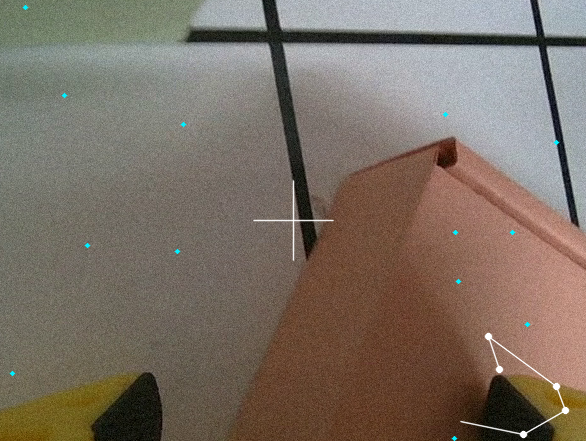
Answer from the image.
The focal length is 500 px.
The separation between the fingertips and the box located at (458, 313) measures 3 cm.
